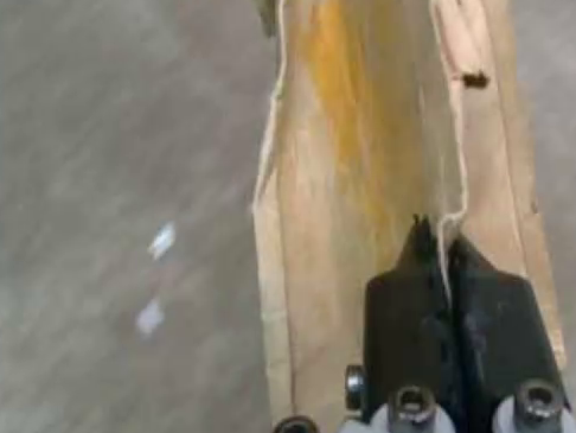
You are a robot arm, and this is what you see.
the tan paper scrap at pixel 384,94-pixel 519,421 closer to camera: pixel 519,421
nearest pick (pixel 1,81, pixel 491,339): pixel 491,339
